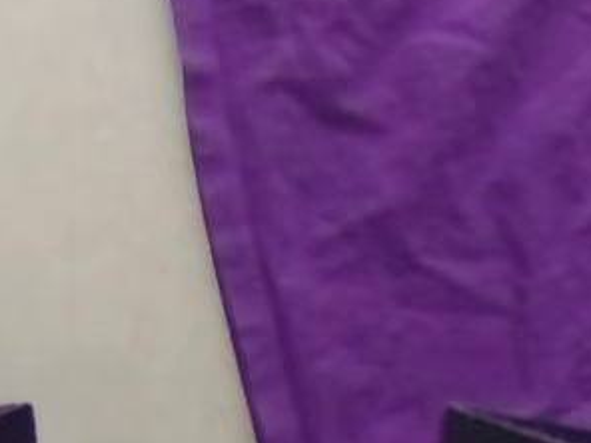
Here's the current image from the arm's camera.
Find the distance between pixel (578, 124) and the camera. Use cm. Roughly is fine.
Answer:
It's 32 centimetres away.
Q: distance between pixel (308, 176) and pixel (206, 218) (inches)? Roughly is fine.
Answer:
Roughly 2 inches.
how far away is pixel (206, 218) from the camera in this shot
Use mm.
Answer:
Roughly 287 millimetres.
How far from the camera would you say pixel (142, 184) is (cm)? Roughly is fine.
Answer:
Around 29 centimetres.
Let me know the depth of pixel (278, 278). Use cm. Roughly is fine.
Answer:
Looks like 29 centimetres.
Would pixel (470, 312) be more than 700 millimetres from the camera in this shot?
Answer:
no
